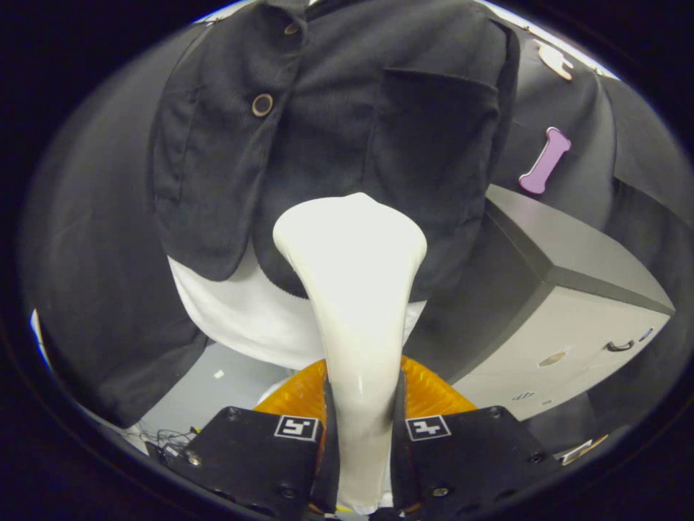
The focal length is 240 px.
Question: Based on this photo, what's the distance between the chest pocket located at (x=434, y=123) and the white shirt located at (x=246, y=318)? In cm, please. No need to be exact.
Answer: I get 29cm.

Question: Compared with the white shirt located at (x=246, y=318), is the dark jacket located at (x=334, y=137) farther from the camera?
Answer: no

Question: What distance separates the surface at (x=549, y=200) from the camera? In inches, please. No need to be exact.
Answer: Depth: 23in.

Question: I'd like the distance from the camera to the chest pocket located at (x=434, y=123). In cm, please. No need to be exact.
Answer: I'd say 14cm.

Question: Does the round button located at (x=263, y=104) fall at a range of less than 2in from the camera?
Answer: no

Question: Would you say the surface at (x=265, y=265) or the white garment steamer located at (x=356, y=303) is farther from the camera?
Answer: The surface at (x=265, y=265), I'd say.

